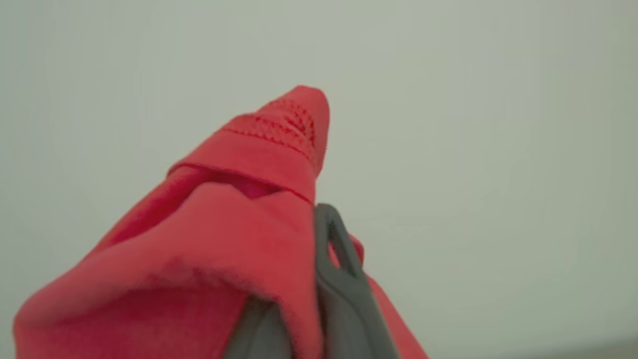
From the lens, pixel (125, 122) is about 17.9 in away.
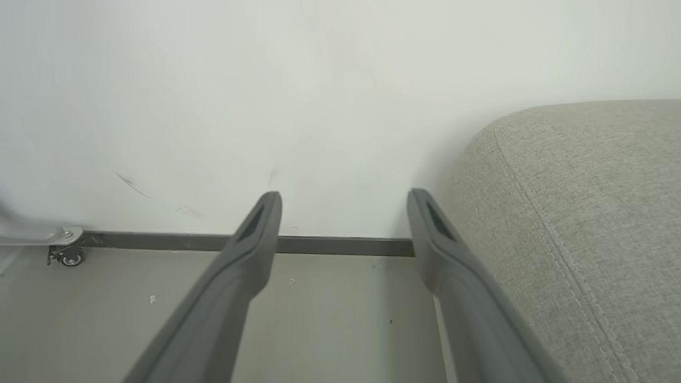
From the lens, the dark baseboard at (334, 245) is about 22.3 in away.
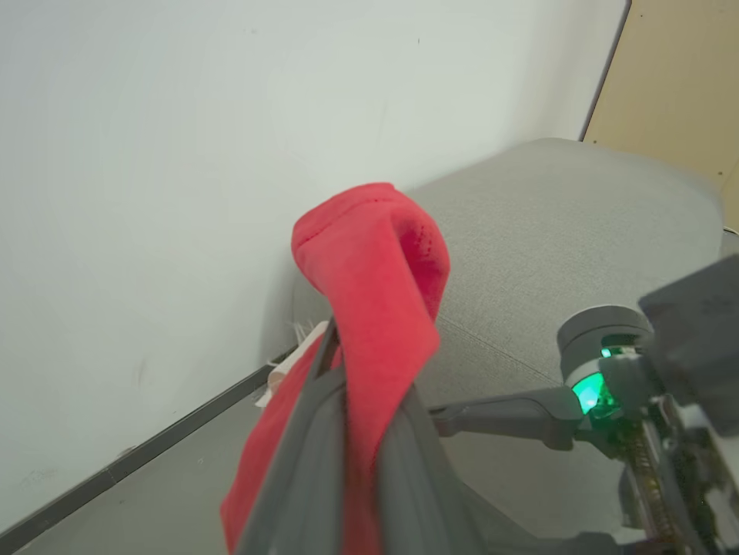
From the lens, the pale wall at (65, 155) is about 14.7 in away.
